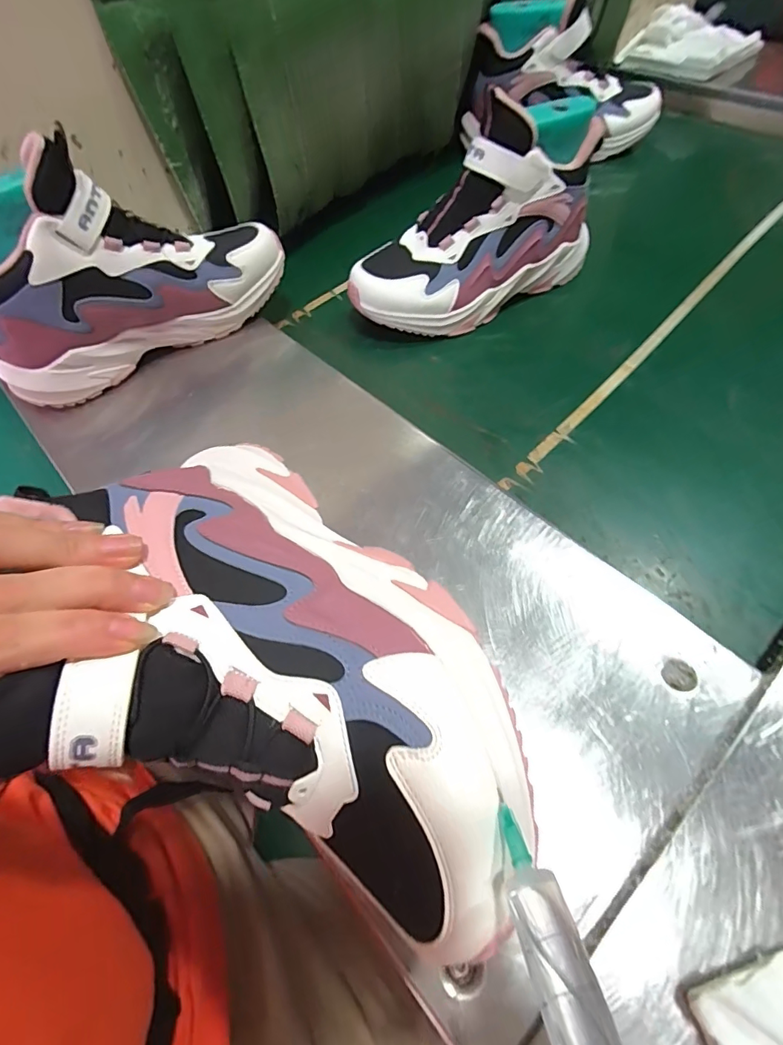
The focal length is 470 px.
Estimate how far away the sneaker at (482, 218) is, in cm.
46.7
